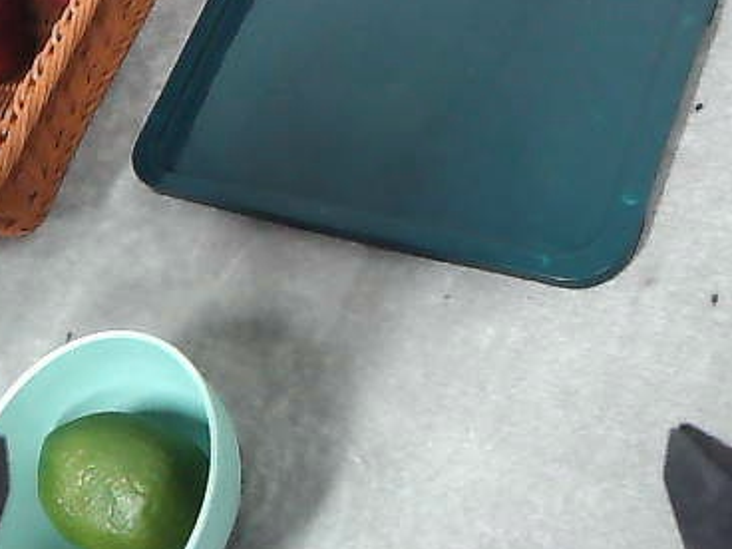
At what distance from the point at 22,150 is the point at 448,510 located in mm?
280

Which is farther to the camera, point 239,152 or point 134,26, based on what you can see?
point 134,26

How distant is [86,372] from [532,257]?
196mm

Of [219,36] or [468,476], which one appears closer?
[468,476]

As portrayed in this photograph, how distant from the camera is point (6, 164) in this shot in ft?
1.411

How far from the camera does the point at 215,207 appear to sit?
1.469 ft

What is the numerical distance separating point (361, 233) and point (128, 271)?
129mm

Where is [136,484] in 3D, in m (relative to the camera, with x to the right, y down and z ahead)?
(-0.087, 0.080, 0.342)

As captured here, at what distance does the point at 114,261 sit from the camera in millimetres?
459

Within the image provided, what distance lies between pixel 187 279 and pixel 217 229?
0.029 m

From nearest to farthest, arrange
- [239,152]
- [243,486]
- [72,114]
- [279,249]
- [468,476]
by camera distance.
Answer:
[468,476] < [243,486] < [279,249] < [239,152] < [72,114]

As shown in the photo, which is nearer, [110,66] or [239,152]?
[239,152]

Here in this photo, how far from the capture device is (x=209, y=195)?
1.464 ft

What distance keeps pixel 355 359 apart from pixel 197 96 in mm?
185

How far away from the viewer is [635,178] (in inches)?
14.29

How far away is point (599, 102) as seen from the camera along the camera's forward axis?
1.267 ft

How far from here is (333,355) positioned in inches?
15.35

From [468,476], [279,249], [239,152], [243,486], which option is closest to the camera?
[468,476]

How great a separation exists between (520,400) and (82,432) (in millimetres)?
174

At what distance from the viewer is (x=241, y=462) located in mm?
385

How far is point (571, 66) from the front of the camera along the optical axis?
0.399 m

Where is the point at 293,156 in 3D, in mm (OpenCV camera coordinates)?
(-36, -59, 439)

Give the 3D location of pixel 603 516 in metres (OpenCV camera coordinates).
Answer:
(0.083, 0.085, 0.323)
